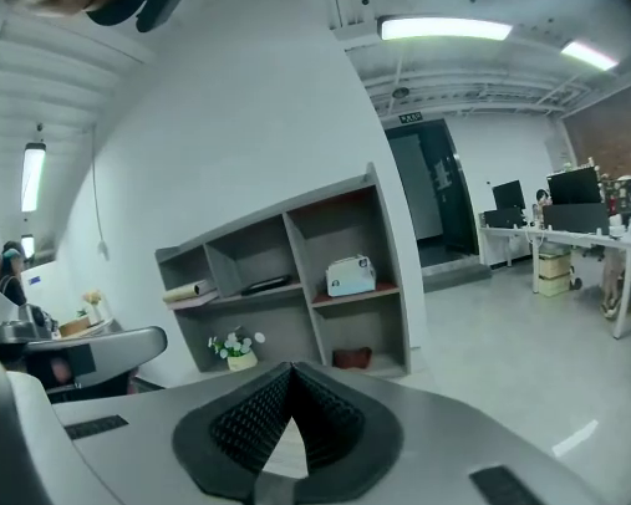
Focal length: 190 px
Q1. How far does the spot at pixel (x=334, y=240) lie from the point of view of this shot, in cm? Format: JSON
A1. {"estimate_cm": 59.1}

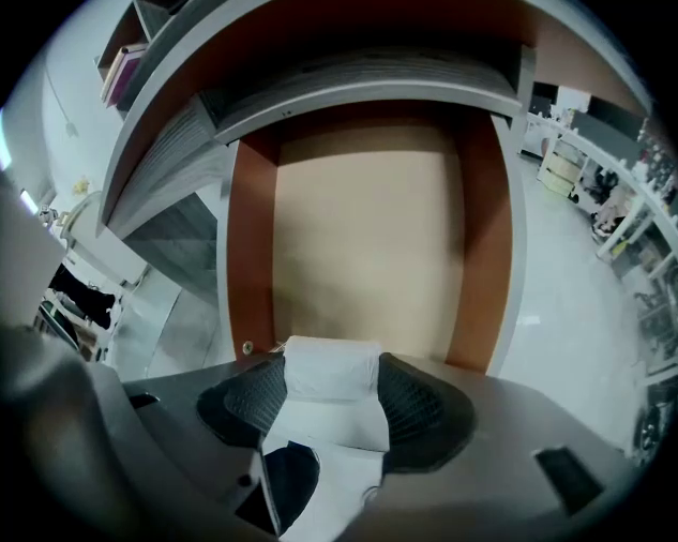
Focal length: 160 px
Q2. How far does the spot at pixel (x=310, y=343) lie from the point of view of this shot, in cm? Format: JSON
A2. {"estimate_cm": 9.5}

